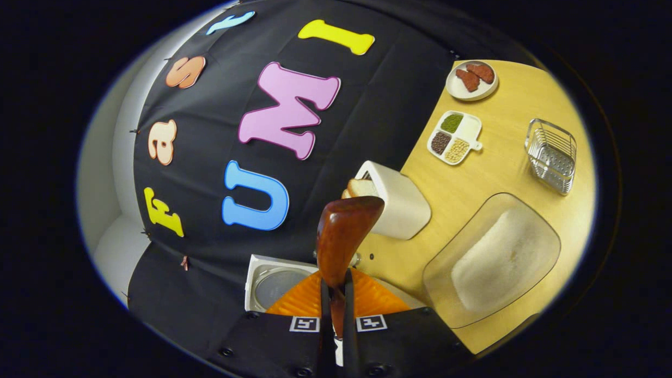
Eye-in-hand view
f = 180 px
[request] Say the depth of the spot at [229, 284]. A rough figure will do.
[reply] The camera sees the spot at [229, 284] at a depth of 27 inches.
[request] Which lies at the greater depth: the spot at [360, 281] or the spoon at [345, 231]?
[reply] Measured from the camera, the farther of the spot at [360, 281] and the spoon at [345, 231] is the spot at [360, 281].
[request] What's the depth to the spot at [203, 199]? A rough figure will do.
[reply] The estimated depth of the spot at [203, 199] from the camera is 25 inches.
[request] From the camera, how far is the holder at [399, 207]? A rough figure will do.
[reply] The photo places the holder at [399, 207] at a depth of 14 inches.
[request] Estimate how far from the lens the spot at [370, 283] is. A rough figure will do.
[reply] The distance between the lens and the spot at [370, 283] is 4 inches.
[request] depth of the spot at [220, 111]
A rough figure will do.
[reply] Along the camera's viewing axis, the spot at [220, 111] is 20 inches out.
